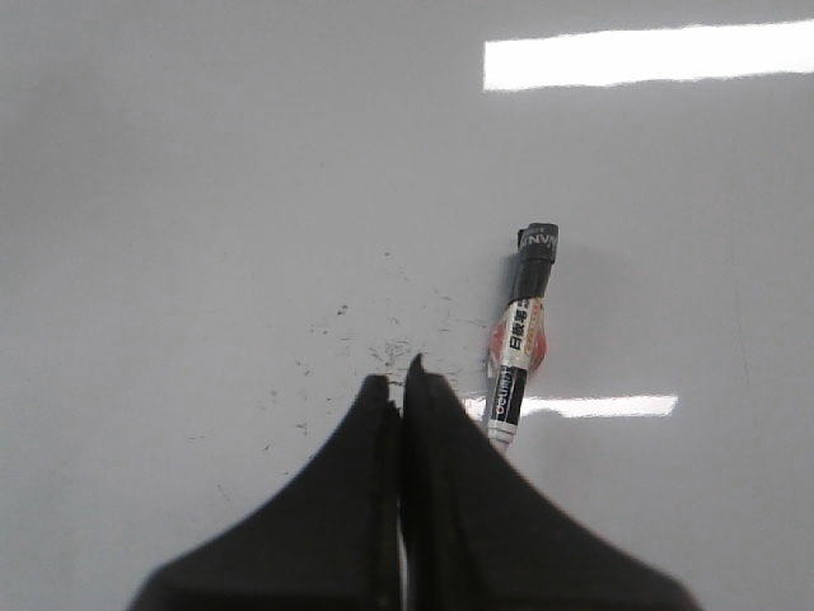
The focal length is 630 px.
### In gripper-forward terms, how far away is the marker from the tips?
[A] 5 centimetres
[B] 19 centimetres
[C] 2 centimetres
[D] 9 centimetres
B

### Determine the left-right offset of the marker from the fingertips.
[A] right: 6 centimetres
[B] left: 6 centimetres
A

